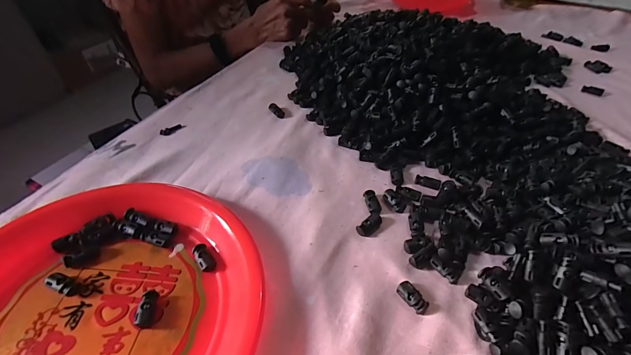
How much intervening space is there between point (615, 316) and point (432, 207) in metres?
0.16

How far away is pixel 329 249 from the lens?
0.31m

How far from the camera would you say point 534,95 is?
42.7 cm

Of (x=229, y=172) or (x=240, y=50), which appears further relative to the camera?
(x=240, y=50)

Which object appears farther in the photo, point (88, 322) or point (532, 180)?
point (532, 180)

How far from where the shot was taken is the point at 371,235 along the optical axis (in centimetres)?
32.4

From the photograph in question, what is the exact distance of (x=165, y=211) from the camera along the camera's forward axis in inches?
12.77

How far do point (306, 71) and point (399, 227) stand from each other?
30.0cm

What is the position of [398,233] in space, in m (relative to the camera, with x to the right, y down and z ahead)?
(0.082, 0.056, 0.325)

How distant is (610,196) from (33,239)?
21.50 inches

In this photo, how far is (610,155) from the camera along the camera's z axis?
1.260ft

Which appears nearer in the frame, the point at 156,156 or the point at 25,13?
the point at 156,156

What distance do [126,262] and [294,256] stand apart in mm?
152

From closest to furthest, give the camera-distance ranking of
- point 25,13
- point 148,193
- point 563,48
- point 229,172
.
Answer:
point 148,193 < point 229,172 < point 563,48 < point 25,13

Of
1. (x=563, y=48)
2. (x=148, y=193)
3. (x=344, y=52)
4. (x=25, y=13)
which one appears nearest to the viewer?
(x=148, y=193)

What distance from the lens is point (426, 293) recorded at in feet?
0.92

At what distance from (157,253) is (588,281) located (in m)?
0.36

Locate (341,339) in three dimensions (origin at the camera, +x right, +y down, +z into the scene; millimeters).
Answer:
(20, 125, 250)

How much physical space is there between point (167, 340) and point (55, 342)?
0.08 meters

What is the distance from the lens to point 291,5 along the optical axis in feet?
1.93

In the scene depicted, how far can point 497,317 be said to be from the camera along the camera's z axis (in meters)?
0.26

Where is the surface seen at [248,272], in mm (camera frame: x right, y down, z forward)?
(-56, 80, 273)

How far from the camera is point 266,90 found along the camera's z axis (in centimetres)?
50.8
